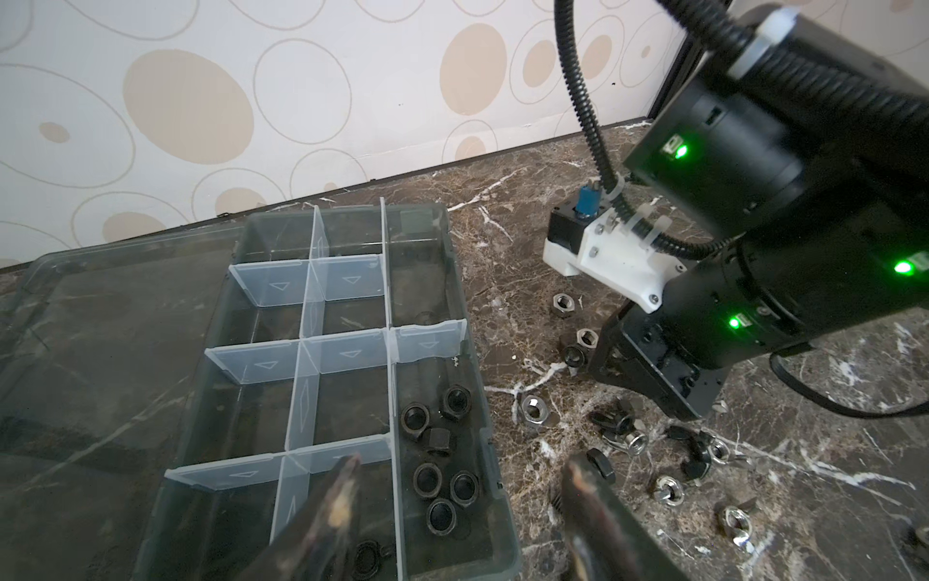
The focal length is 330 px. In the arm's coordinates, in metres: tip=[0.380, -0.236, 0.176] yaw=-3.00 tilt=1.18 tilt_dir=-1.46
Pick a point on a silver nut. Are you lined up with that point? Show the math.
Silver nut: pixel (733, 519)
Going straight down, the gripper lands at: (444, 534)
Error right in the image: about 0.212 m
Error up in the image: about 0.011 m
Image right, in the arm's axes = (cos(yaw), sin(yaw)) = (cos(-3.00), sin(-3.00)) = (-0.990, -0.141)
Image up, in the arm's axes = (-sin(yaw), cos(yaw)) = (0.141, -0.990)
Move = error right * image right + error up * image up = 0.212 * (-0.990, -0.141) + 0.011 * (0.141, -0.990) = (-0.208, -0.041) m
Target = tip + move = (0.380, -0.236) + (-0.208, -0.041) = (0.172, -0.277) m
Length of the move = sqrt((-0.208)^2 + (-0.041)^2) = 0.212 m
Lined up (within 0.02 m)? 0.212 >= 0.02, so no
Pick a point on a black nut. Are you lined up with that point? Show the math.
Black nut: pixel (440, 438)
Going straight down, the gripper lands at: (444, 534)
Error right in the image: about -0.006 m
Error up in the image: about 0.052 m
Image right, in the arm's axes = (cos(yaw), sin(yaw)) = (cos(-3.00), sin(-3.00)) = (-0.990, -0.141)
Image up, in the arm's axes = (-sin(yaw), cos(yaw)) = (0.141, -0.990)
Move = error right * image right + error up * image up = -0.006 * (-0.990, -0.141) + 0.052 * (0.141, -0.990) = (0.013, -0.051) m
Target = tip + move = (0.380, -0.236) + (0.013, -0.051) = (0.393, -0.287) m
Length of the move = sqrt(0.013^2 + (-0.051)^2) = 0.053 m
Lined up (within 0.02 m)? 0.053 >= 0.02, so no
